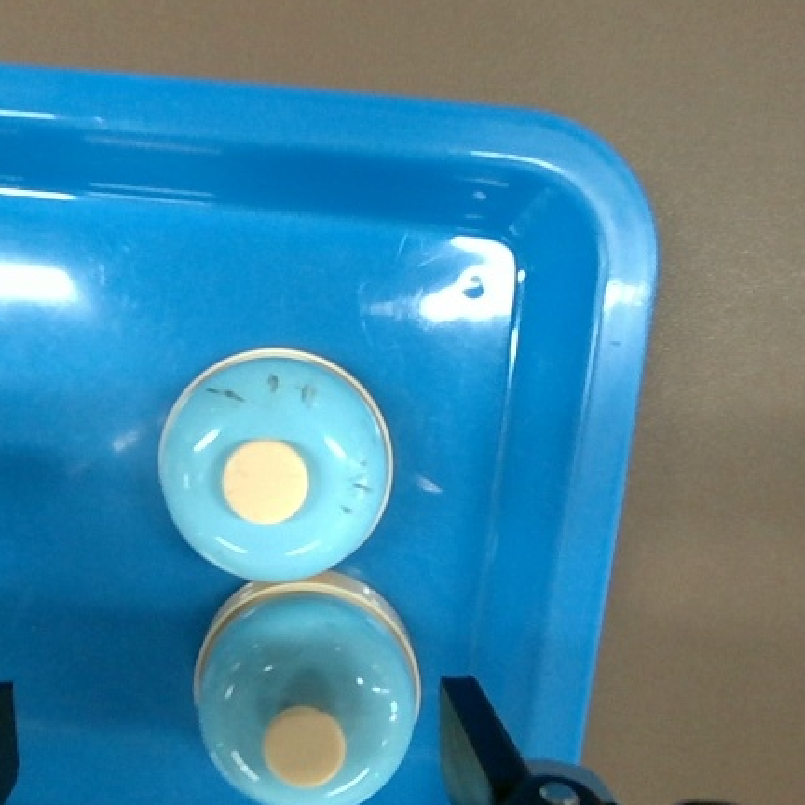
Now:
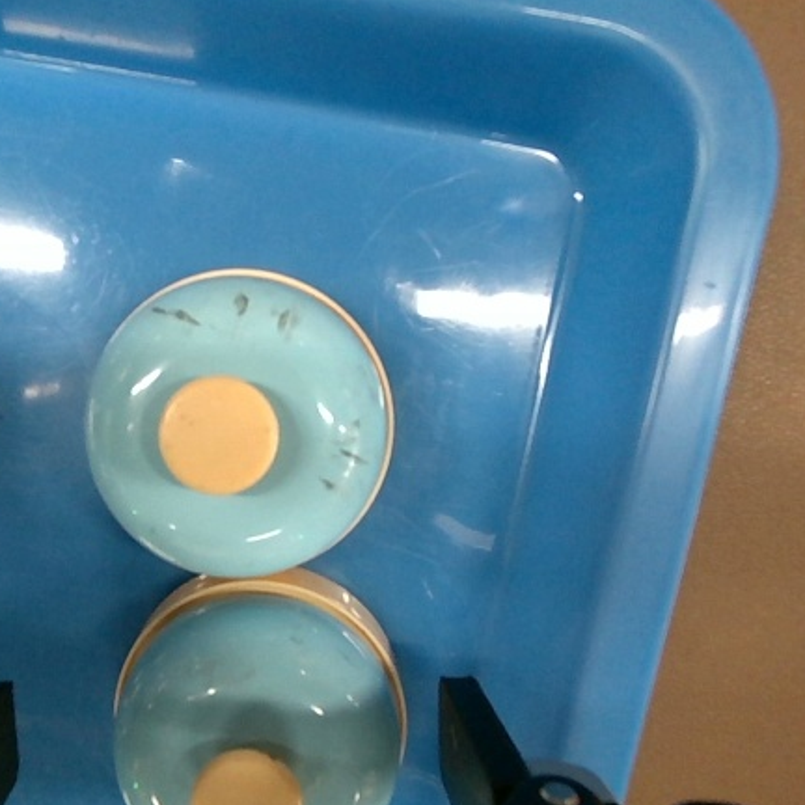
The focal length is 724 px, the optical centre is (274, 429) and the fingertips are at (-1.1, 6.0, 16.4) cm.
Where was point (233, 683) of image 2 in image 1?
[286, 660]
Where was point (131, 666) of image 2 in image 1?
[205, 654]
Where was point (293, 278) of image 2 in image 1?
[308, 352]
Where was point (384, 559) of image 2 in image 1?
[392, 557]
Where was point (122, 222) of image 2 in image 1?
[171, 315]
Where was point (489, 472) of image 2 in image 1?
[470, 484]
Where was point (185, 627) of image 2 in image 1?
[246, 621]
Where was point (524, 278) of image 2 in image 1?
[485, 335]
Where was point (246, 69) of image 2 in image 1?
[260, 194]
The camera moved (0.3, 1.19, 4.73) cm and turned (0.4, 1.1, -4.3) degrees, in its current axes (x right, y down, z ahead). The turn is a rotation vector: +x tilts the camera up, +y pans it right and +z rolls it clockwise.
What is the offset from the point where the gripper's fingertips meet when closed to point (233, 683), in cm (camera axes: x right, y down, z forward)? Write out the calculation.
Same point in image 1: (286, 660)
Lens distortion: small
With the camera's turn undone = (286, 660) rotated by (-0.4, -1.1, 4.3) degrees = (255, 665)
Parallax in x = 255 - 233 = 22 px
Pixels from centre = 255 - 274 = -19 px
Depth = (focal length * move right - pixels from centre * move ahead) / parallax = (724 * 0.3 - (-19) * 4.73) / 22 = (217.2 - (-89.87)) / 22 = 307.07 / 22 = 14.0 cm
Right of the camera = (x - centre x) * depth / focal length = (233 - 274) * 14.0 / 724 = -0.8 cm
Down from the camera = (y - centre y) * depth / focal length = (683 - 429) * 14.0 / 724 = 4.9 cm
From the fingertips = (right, down, depth) - fingertips = (-0.8, 4.9, 14.0) - (-1.1, 6.0, 16.4) = (0.3, -1.1, -2.4) cm
Between the fingers? maybe
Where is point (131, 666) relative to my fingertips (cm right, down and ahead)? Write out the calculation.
Same point in image 1: (205, 654)
Lens distortion: small
With the camera's turn undone = (205, 654) rotated by (-0.4, -1.1, 4.3) degrees = (174, 654)
Parallax in x = 174 - 131 = 43 px
Pixels from centre = 174 - 274 = -100 px
Depth = (focal length * move right - pixels from centre * move ahead) / parallax = (724 * 0.3 - (-100) * 4.73) / 43 = (217.2 - (-473)) / 43 = 690.2 / 43 = 16.1 cm
Right of the camera = (x - centre x) * depth / focal length = (131 - 274) * 16.1 / 724 = -3.2 cm
Down from the camera = (y - centre y) * depth / focal length = (666 - 429) * 16.1 / 724 = 5.3 cm
From the fingertips = (right, down, depth) - fingertips = (-3.2, 5.3, 16.1) - (-1.1, 6.0, 16.4) = (-2.1, -0.7, -0.3) cm
Between the fingers? maybe
